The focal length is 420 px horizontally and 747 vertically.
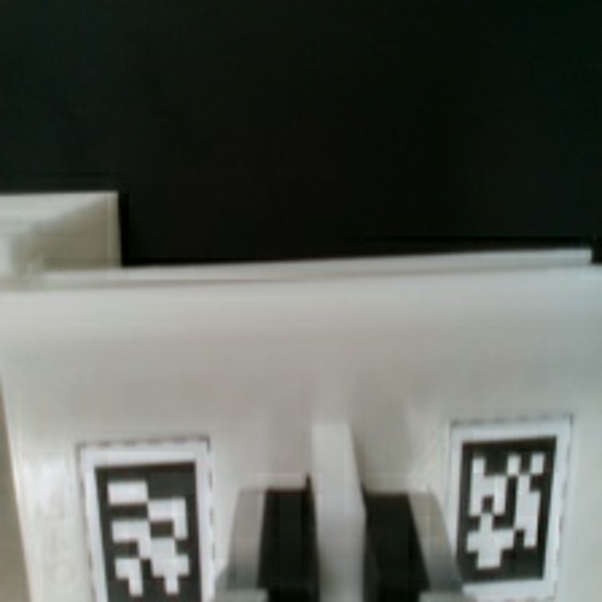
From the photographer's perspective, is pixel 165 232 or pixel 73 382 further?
pixel 165 232

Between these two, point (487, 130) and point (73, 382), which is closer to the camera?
point (73, 382)

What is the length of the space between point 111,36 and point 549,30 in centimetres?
13.9

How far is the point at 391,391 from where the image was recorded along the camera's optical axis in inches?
4.39

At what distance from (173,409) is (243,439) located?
0.060 feet

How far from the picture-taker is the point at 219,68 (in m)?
0.13

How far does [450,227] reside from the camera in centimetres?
14.4

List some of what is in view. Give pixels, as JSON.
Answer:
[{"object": "black-and-white tag", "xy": [149, 517]}]

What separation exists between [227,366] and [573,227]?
0.12m

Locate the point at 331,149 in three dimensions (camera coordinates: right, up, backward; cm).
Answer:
(0.9, 2.7, -13.8)

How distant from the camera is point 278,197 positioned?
13.9 centimetres

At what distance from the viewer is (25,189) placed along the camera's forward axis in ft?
0.44

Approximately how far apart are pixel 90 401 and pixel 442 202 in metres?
0.11

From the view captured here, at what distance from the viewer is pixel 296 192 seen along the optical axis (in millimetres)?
139

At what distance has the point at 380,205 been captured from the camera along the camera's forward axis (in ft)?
0.46

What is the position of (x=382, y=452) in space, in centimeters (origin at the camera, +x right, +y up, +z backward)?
(2.1, -2.4, -11.4)

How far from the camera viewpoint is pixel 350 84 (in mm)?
136
